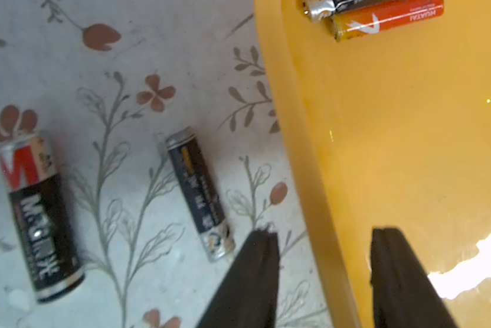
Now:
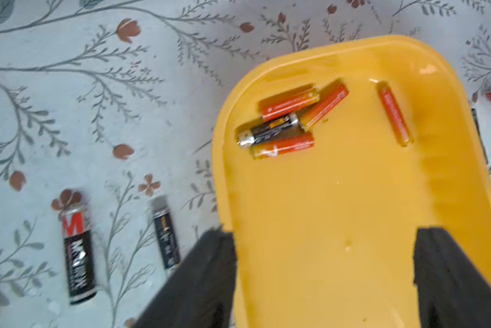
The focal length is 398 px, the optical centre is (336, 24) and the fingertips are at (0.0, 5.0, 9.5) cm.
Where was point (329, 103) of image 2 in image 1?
out of view
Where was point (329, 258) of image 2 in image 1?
[477, 198]
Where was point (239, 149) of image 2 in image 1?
[309, 23]
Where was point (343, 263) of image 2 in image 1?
out of view
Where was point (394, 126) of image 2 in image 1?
out of view
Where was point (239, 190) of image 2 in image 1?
[317, 95]
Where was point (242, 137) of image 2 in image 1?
[313, 3]
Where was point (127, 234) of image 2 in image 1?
[127, 176]
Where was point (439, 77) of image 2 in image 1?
out of view
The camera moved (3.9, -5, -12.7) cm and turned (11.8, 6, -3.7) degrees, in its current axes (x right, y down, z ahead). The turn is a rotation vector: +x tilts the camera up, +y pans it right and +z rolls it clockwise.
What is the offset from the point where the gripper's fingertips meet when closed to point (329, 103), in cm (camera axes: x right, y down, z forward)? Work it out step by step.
Same point in image 1: out of view, so can't triangulate
Estimated depth ≈ 28.7 cm
Right of the camera ≈ -0.5 cm
Down from the camera ≈ 5.3 cm
From the fingertips = (right, down, depth) - fingertips = (-0.5, 5.3, 28.7) - (0.0, 5.0, 9.5) = (-0.5, 0.3, 19.2) cm
Between the fingers? no
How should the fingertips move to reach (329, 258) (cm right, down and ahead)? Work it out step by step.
Same point in image 1: (477, 198)
Lens distortion: small
Corrected for the turn = (477, 198) rotated by (-11.8, -6, 3.7) degrees = (431, 308)
Parallax in x = 431 - 329 = 102 px
Pixels from centre = 431 - 336 = 95 px
Depth = (focal length * move right - pixels from centre * move ahead) / parallax = (398 * 3.9 - 95 * (-12.7)) / 102 = (1552.2 - (-1206.5)) / 102 = 2758.7 / 102 = 27.0 cm
Right of the camera ≈ -0.5 cm
Down from the camera ≈ 14.8 cm
From the fingertips = (right, down, depth) - fingertips = (-0.5, 14.8, 27.0) - (0.0, 5.0, 9.5) = (-0.5, 9.8, 17.5) cm
Between the fingers? no
